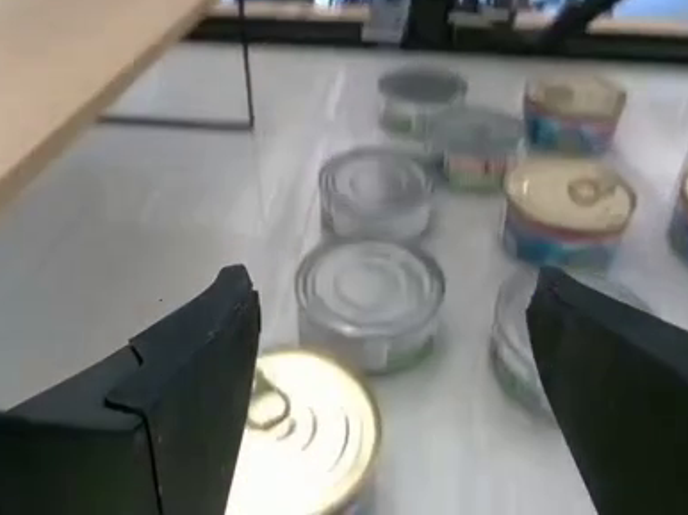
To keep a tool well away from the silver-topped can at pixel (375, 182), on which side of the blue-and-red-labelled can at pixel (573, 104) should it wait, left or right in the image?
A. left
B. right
B

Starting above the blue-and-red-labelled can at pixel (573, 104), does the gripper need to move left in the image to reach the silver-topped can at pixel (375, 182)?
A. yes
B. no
A

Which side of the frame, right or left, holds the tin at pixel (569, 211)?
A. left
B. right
B

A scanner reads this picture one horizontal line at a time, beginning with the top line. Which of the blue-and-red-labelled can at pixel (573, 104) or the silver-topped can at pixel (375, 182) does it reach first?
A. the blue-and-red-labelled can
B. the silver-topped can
A

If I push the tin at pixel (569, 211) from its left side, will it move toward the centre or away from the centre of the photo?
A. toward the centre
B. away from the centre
B

